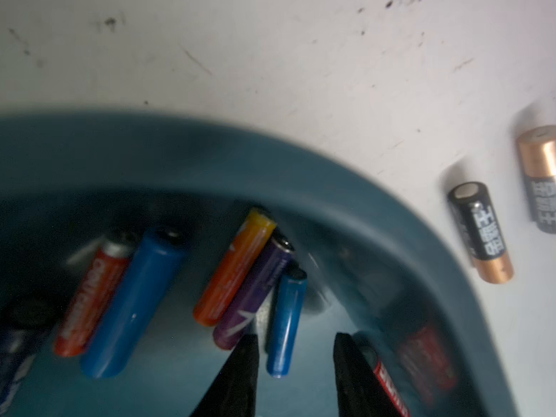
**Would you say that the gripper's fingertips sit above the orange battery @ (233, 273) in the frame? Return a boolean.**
false

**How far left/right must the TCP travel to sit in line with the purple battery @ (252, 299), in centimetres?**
left: 1.7 centimetres

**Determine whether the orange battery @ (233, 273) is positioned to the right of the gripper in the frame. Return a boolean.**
false

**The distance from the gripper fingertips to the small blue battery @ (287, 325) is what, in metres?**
0.009 metres

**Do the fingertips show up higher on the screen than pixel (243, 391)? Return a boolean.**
true

